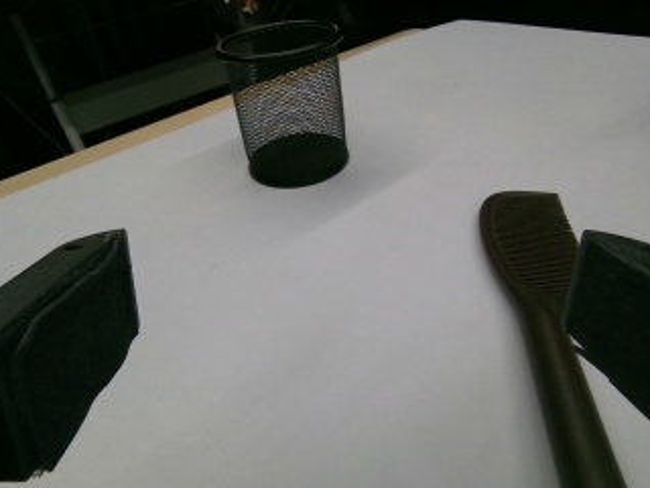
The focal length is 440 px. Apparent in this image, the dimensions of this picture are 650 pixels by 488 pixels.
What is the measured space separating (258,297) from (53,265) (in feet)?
0.57

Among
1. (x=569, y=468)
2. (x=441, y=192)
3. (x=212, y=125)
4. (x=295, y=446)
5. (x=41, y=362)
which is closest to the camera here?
(x=41, y=362)

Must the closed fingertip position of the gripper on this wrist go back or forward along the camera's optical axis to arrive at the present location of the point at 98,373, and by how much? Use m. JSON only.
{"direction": "back", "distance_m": 0.035}

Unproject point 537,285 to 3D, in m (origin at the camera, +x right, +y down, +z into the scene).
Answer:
(0.104, 0.020, 0.217)

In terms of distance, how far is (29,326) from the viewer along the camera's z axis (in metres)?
0.06

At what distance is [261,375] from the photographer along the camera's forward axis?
0.21 metres

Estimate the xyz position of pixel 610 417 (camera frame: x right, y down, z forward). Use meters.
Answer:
(0.112, 0.068, 0.173)

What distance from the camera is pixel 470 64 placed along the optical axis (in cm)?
50.8

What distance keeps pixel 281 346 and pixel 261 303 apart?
0.108ft

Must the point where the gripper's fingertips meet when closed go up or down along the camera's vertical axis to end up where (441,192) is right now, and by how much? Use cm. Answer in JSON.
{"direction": "up", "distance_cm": 4.4}

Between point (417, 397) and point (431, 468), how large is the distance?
30 mm

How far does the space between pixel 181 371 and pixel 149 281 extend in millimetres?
77

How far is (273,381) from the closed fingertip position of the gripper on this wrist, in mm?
110

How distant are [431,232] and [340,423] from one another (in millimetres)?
137

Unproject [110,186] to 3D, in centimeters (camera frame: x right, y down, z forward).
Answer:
(-18.2, -4.9, 37.1)

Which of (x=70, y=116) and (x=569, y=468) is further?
(x=70, y=116)

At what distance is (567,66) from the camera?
46.9cm

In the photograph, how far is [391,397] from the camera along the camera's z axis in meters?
0.19

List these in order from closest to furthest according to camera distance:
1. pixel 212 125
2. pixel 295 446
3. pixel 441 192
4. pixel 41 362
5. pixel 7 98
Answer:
pixel 41 362 → pixel 295 446 → pixel 441 192 → pixel 212 125 → pixel 7 98

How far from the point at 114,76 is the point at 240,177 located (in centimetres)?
175.7

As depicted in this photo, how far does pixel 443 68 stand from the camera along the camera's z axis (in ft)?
1.66

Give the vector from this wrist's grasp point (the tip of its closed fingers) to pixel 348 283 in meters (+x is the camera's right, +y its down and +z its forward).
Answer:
(0.005, 0.015, 0.134)

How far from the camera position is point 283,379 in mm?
203

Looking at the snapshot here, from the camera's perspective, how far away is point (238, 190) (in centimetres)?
34.4

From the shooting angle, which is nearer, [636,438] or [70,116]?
[636,438]

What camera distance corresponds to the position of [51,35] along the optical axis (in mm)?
1563

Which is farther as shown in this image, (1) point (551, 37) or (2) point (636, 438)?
(1) point (551, 37)
